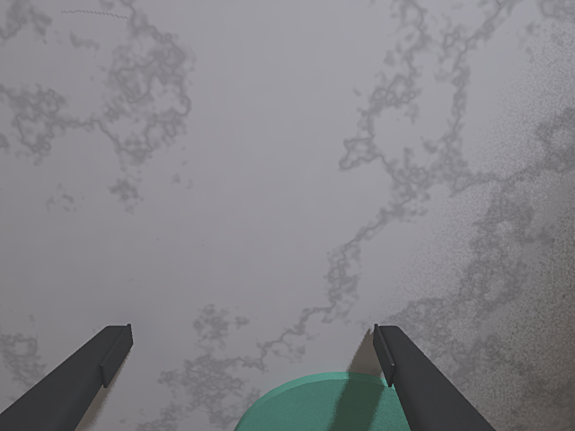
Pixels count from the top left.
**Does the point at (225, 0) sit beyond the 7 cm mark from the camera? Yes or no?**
Yes

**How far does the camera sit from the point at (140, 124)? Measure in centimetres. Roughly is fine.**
Maybe 12 cm.

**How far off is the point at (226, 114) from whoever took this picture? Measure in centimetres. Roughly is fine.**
12 cm from the camera.

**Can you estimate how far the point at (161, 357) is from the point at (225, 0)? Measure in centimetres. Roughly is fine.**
It comes to 13 cm.

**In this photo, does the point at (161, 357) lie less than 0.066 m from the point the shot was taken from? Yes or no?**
No

